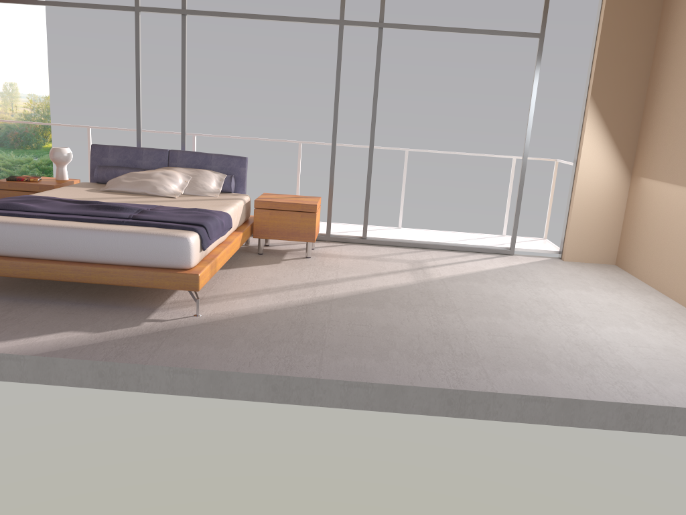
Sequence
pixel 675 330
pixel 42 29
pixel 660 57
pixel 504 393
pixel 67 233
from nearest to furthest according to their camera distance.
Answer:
pixel 504 393, pixel 67 233, pixel 675 330, pixel 660 57, pixel 42 29

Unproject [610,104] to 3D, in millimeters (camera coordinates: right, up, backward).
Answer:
(2857, 1634, -6342)

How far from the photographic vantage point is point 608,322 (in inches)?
186

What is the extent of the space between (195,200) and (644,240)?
14.9 feet

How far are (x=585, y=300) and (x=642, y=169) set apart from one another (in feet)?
6.35

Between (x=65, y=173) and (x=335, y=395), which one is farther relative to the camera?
(x=65, y=173)

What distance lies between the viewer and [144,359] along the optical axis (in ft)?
11.3

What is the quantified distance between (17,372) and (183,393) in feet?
3.18

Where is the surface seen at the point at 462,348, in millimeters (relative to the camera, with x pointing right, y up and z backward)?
(797, -605, -3958)

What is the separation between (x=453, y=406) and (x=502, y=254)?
382 cm

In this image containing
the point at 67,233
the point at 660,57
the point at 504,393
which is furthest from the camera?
the point at 660,57

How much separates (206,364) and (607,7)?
17.9ft

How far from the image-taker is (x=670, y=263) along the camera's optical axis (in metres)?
5.56

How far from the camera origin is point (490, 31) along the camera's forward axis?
248 inches

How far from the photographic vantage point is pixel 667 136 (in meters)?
5.80

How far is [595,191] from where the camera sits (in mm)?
6564

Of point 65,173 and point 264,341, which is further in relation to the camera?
point 65,173

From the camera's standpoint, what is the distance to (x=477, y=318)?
4.57 meters

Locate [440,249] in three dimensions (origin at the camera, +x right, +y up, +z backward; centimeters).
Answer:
(113, 10, -688)

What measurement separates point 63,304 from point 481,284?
3.54 meters

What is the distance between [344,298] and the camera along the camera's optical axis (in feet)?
15.9

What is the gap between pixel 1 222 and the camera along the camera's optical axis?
13.7 ft
